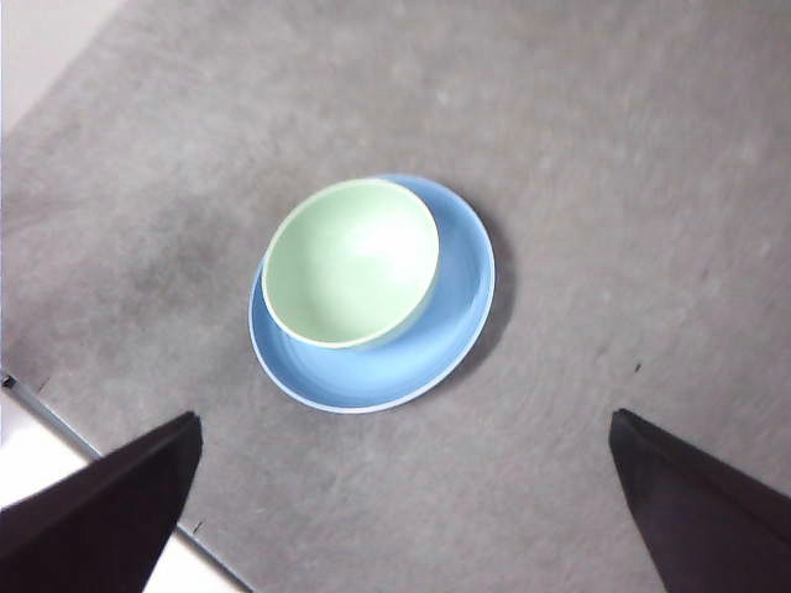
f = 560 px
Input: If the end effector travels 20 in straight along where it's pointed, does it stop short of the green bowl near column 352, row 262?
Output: No
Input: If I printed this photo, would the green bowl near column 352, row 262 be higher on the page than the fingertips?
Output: Yes
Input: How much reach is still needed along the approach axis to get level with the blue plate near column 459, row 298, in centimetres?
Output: 28.6 cm
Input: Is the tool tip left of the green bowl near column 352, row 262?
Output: No
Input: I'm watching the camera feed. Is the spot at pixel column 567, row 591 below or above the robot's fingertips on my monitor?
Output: Below
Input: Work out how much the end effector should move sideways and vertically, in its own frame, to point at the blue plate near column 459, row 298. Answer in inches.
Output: Right: 1.6 in, then down: 3.2 in
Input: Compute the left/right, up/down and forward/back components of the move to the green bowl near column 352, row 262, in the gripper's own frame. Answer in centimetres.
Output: Left: 4.3 cm, then down: 6.7 cm, then forward: 32.5 cm
